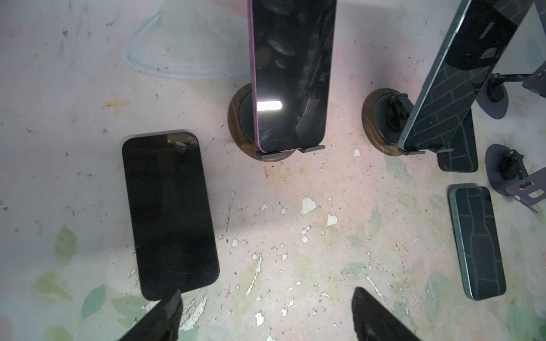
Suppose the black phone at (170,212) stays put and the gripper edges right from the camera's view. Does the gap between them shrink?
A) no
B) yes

A) no

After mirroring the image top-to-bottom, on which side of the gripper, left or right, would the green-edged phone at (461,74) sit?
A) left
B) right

B) right

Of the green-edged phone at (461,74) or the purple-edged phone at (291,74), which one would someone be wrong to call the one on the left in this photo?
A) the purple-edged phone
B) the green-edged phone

B) the green-edged phone

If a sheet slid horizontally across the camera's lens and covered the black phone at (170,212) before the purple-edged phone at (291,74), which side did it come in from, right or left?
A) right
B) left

B) left

